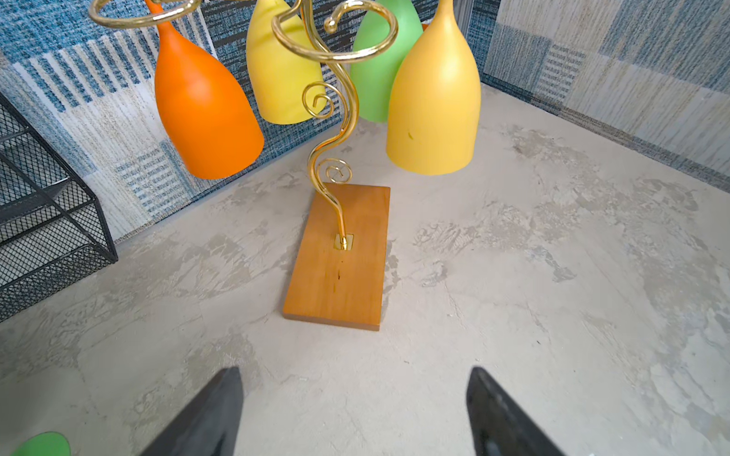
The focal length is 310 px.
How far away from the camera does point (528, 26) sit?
645 mm

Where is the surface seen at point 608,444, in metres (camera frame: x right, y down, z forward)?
(0.235, 0.194, 0.331)

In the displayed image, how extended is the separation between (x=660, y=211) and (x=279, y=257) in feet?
1.89

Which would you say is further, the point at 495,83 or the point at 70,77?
the point at 495,83

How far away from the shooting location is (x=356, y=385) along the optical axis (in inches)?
14.19

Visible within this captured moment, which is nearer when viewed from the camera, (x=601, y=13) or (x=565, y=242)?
(x=565, y=242)

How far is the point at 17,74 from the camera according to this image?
31.9 centimetres

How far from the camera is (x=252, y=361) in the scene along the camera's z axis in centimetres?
37.5

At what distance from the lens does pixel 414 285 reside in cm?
42.9

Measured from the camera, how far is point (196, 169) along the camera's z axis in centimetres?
29.6

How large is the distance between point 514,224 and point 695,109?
1.207 ft

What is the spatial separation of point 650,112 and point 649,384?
46.2cm

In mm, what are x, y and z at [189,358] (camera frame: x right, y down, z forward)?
(-211, 145, 378)

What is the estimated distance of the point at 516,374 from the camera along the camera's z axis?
366 mm

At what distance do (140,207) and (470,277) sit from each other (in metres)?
0.52

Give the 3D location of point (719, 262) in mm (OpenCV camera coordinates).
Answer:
(467, 41, 444)

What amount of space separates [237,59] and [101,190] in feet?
0.90

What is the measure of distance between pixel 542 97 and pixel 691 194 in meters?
0.31

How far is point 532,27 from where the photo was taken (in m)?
0.64

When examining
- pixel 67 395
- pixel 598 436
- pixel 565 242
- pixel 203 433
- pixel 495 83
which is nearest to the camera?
pixel 203 433

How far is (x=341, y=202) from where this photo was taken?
0.49 m

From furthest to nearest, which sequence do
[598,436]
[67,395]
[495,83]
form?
[495,83], [67,395], [598,436]

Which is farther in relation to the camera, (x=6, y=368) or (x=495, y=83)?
(x=495, y=83)
